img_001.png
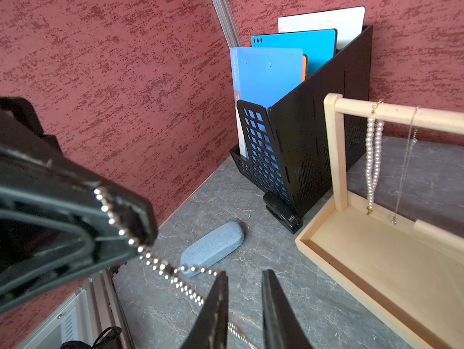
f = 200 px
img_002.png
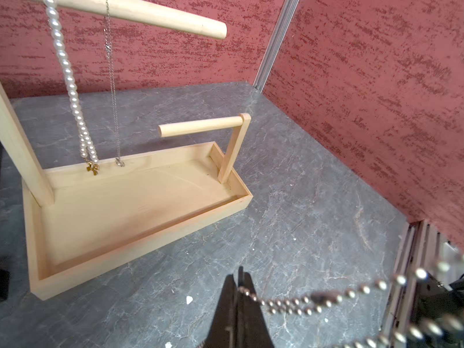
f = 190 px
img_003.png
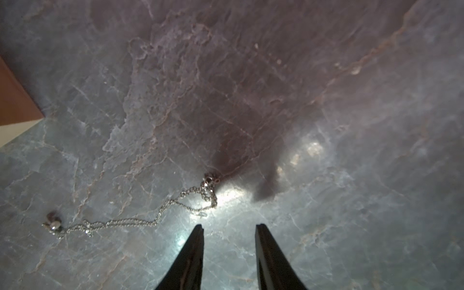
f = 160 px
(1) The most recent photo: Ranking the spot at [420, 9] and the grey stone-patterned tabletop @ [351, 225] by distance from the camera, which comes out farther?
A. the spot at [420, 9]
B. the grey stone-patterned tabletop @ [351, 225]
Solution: B
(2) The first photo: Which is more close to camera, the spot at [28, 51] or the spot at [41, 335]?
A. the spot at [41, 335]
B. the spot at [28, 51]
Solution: B
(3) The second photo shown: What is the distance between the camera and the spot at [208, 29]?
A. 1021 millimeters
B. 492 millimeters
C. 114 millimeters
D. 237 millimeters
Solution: D
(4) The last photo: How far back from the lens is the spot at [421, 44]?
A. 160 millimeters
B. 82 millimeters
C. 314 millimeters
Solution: B
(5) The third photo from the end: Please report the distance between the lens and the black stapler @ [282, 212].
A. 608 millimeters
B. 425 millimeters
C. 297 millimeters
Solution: B
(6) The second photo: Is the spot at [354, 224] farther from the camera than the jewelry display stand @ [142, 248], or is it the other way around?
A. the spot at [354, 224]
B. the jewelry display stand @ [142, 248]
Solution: A
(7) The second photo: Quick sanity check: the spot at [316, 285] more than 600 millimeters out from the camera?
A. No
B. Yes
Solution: A
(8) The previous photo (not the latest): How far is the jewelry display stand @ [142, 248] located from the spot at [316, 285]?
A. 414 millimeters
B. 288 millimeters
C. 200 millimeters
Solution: B
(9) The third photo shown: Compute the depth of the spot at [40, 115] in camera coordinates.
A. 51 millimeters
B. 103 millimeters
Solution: B
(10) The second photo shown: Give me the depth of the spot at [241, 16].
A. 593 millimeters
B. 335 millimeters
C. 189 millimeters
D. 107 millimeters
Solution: A
